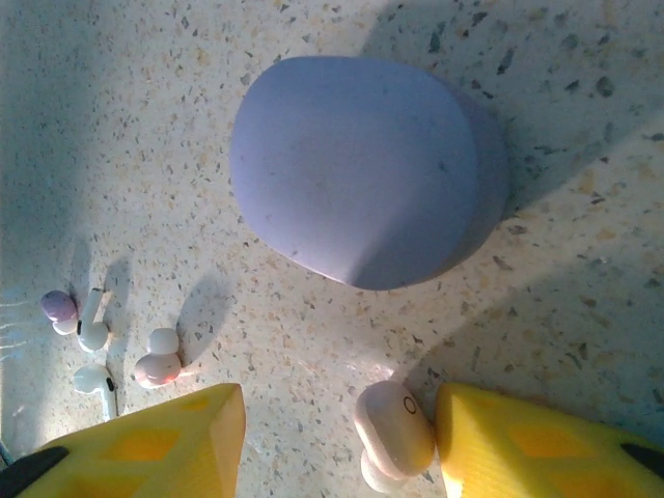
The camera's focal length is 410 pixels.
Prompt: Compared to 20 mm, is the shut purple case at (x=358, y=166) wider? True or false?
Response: True.

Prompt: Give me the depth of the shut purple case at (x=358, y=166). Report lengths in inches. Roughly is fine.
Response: 3 in.

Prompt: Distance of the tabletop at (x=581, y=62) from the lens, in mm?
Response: 69 mm.

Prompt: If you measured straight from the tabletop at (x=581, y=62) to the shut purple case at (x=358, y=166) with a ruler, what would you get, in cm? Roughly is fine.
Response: 4 cm.

